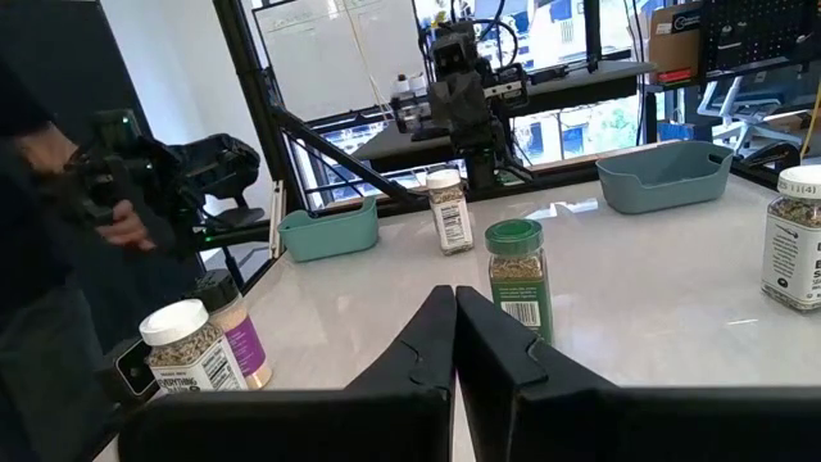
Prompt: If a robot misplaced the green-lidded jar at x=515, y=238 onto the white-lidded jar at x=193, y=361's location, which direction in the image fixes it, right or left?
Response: right

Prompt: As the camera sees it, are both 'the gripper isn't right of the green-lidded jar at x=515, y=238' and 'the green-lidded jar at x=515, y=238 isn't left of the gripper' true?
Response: yes

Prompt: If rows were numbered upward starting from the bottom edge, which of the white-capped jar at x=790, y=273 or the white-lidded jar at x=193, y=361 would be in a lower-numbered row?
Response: the white-lidded jar

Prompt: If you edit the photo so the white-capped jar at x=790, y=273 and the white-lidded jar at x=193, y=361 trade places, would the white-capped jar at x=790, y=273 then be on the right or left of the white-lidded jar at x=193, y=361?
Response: left

